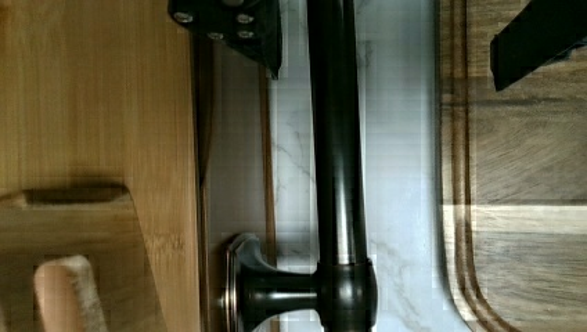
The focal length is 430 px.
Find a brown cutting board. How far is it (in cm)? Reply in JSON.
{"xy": [60, 224], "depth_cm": 11.7}
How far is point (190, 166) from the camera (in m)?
0.15
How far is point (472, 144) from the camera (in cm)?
24.3
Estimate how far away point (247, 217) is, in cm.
21.6
